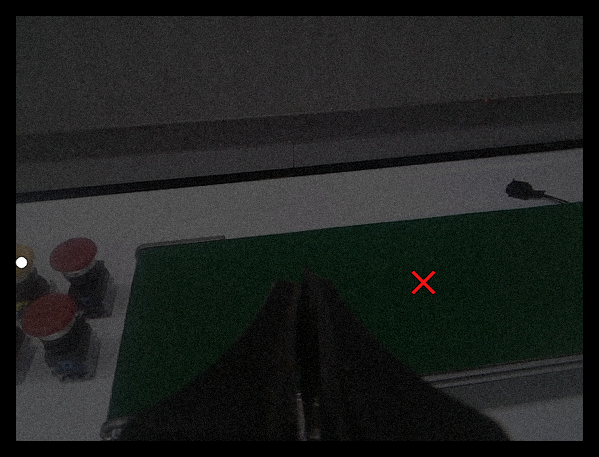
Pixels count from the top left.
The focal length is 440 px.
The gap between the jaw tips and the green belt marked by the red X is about 27cm.
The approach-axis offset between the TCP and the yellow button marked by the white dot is 24cm.
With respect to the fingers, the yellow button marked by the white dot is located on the left.
